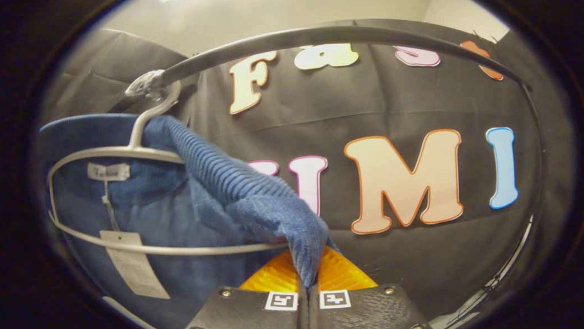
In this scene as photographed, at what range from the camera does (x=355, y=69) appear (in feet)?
1.620

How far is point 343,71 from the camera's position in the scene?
511 millimetres

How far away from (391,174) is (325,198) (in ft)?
0.670

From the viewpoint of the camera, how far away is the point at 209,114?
2.473ft

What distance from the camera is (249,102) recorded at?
665 millimetres

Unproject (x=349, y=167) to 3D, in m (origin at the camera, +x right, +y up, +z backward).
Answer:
(0.162, -0.008, -0.486)

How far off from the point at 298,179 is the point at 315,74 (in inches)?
16.54

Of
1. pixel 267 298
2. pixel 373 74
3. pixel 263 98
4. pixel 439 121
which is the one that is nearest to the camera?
pixel 267 298

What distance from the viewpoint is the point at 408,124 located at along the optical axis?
41.4cm

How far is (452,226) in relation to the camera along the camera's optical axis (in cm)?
32.2

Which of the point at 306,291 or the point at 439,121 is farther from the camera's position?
the point at 439,121

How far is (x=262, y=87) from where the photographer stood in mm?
645

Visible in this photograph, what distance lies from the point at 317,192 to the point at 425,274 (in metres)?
0.479

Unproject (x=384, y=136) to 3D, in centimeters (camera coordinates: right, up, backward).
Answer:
(25.7, 9.1, -44.1)

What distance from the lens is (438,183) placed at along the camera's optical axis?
0.363 m

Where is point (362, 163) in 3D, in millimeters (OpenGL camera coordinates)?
(193, 5, -461)

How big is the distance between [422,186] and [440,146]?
0.140 metres

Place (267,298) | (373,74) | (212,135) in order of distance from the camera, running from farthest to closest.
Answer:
1. (212,135)
2. (373,74)
3. (267,298)

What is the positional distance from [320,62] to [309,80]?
100mm

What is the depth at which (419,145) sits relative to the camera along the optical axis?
1.299ft

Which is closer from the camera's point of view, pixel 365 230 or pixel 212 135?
pixel 365 230

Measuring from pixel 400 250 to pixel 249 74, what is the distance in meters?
0.934

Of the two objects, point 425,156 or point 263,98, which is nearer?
point 425,156
